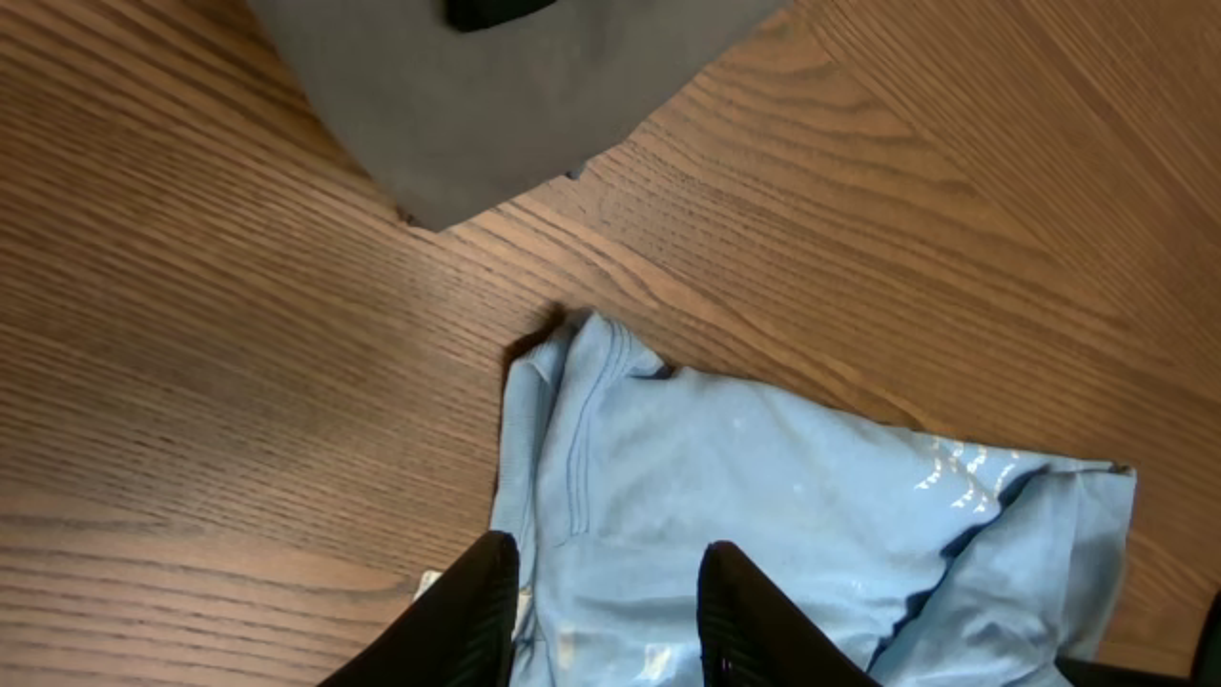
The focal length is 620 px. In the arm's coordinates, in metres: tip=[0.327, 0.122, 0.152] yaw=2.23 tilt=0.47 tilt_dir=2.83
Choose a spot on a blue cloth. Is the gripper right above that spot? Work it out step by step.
Blue cloth: at (939, 542)
Going straight down, the gripper lands at: (450, 352)
Offset right in the image ≈ 0.288 m
Offset up in the image ≈ -0.140 m
Image right, in the arm's axes = (cos(yaw), sin(yaw)) = (cos(2.23), sin(2.23)) = (-0.612, 0.790)
Image up, in the arm's axes = (-sin(yaw), cos(yaw)) = (-0.790, -0.612)
Move = offset right × image right + offset up × image up = 0.288 × (-0.612, 0.790) + (-0.140) × (-0.790, -0.612) = (-0.066, 0.313) m
Target = tip + move = (0.327, 0.122) + (-0.066, 0.313) = (0.261, 0.435) m
Length of the move = √((-0.066)² + 0.313²) = 0.320 m
Lined up (within 0.02 m)? 0.320 ≥ 0.02, so no
